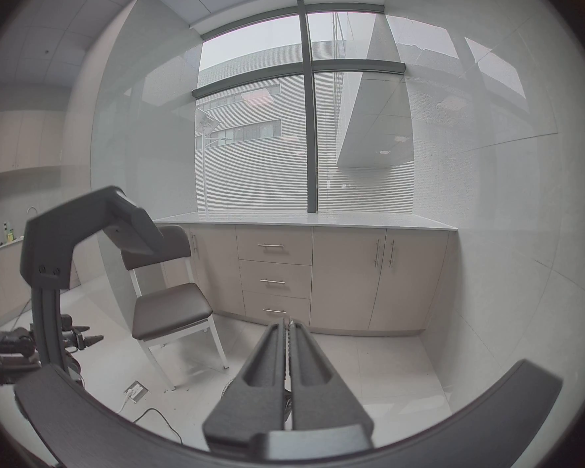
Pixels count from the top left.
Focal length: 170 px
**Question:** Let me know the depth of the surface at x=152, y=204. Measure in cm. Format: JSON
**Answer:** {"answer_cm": 110.4}

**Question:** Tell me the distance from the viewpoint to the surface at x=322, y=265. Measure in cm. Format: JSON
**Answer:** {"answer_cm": 91.9}

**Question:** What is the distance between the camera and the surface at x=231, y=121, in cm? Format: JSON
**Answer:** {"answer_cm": 135.3}

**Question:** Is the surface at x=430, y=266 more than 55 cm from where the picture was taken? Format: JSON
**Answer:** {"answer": true}

